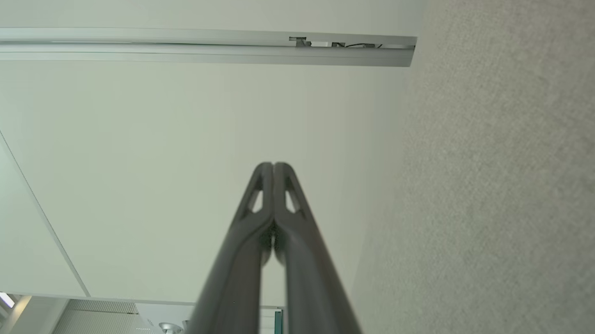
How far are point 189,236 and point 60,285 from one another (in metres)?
0.676

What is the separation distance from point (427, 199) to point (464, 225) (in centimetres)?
6.5

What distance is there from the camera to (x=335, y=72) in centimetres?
68.8

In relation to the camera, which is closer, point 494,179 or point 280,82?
point 494,179

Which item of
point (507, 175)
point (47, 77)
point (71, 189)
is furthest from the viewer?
point (71, 189)

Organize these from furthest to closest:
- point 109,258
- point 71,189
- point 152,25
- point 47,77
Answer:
point 109,258 > point 71,189 > point 47,77 > point 152,25

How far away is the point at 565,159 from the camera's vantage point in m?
0.164

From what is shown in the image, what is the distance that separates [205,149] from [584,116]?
2.487 ft

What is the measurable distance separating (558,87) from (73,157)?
1.000 meters

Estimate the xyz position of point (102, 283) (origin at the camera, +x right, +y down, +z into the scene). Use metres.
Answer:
(-0.760, 0.454, 1.178)

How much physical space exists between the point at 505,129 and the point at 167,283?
1250 mm

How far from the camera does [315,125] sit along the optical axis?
768 millimetres

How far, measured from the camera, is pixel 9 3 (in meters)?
0.571

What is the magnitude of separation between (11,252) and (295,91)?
3.990 feet

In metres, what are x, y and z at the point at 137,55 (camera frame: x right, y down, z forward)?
(-0.353, -0.246, 0.656)

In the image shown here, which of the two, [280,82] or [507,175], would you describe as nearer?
[507,175]

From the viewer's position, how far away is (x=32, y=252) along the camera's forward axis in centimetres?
107.6

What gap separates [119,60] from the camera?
0.660m

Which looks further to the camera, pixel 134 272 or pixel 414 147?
pixel 134 272

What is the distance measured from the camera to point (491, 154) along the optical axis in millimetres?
220

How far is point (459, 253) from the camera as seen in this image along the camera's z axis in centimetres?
25.4

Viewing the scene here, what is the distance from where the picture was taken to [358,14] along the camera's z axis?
0.616m

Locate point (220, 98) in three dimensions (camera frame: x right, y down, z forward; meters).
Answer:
(-0.182, -0.162, 0.719)
